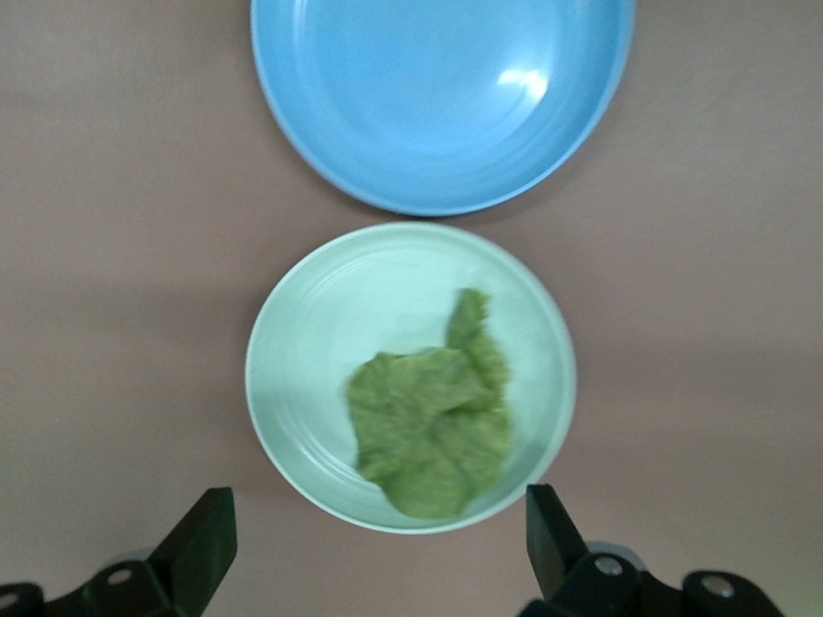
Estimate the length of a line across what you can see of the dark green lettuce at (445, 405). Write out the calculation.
Physical size ≈ 10.3 cm
Edges: (350, 419), (504, 398)
Apparent size = √((504 - 350)² + (419 - 398)²) = 155 px
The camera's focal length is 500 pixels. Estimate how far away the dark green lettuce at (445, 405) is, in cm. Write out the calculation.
Depth = focal length · physical size / apparent size = 500 · 10.3 / 155 = 33.2 cm
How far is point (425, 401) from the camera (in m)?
0.32
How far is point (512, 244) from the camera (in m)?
0.32
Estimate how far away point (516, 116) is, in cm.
29.8
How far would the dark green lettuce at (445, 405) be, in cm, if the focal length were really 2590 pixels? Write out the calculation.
Depth = focal length · physical size / apparent size = 2590 · 10.3 / 155 = 172.1 cm
